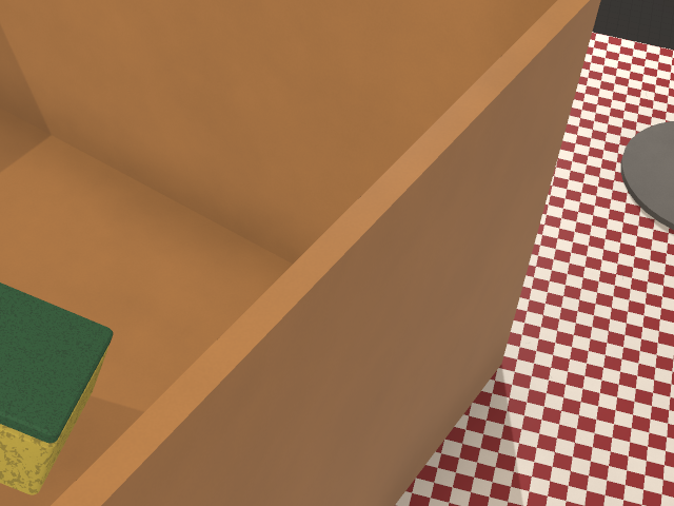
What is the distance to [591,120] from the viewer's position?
2.559ft

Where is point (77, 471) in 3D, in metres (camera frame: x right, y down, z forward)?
(-0.114, 0.096, 0.566)

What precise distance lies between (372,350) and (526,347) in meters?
0.227

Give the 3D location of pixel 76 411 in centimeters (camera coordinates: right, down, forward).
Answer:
(-10.4, 6.3, 51.5)

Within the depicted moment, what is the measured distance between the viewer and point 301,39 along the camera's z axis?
0.572 metres

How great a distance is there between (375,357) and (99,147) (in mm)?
313

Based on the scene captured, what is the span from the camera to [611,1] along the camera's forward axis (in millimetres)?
2451

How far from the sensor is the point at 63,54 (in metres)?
0.674

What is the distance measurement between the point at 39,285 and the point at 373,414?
0.781 feet

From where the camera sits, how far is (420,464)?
1.901 feet

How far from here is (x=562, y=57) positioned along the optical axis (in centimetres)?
47.6

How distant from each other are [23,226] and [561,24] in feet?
1.078

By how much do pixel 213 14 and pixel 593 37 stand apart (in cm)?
33.7

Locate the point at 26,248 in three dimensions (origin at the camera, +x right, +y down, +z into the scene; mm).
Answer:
(-158, -2, 659)

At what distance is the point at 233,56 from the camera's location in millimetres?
603

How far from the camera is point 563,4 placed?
18.45 inches

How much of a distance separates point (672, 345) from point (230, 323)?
22.5cm

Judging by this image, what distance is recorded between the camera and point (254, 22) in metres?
0.583
